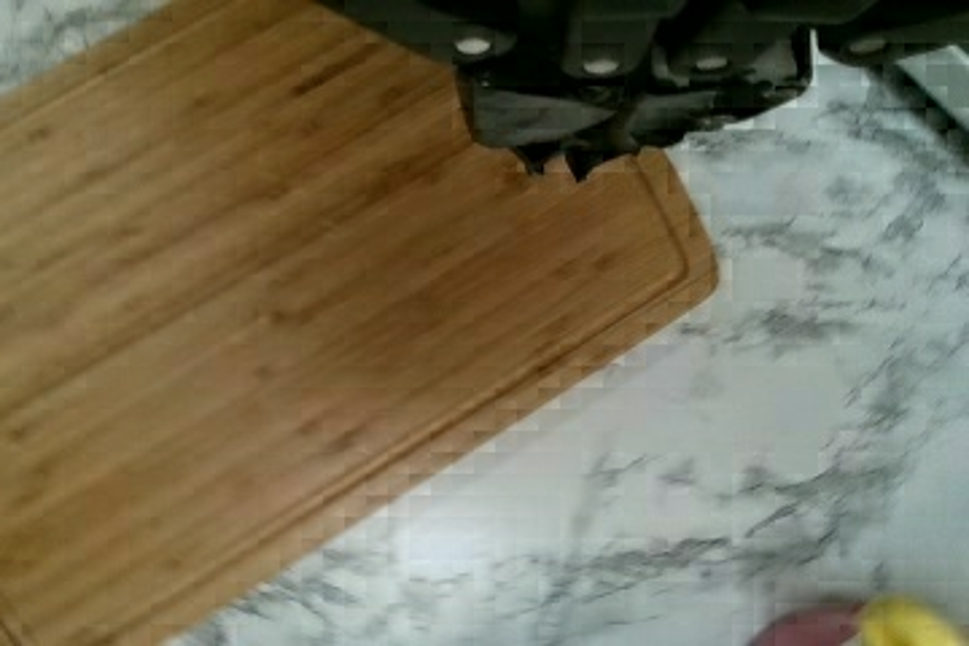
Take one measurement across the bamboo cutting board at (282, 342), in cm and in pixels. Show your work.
True span ~ 28.8 cm
Endpoints: (112, 42), (375, 506)
Span in the image = sqrt((375 - 112)**2 + (506 - 42)**2) = 533 px
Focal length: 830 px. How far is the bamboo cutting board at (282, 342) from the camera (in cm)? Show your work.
Depth = focal length * true span / span in the image = 830 * 28.8 / 533 = 44.8 cm
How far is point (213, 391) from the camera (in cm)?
41.4
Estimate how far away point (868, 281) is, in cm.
44.6
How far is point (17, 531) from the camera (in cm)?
40.2
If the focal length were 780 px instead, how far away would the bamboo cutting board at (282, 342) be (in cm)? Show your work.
Depth = focal length * true span / span in the image = 780 * 28.8 / 533 = 42.1 cm
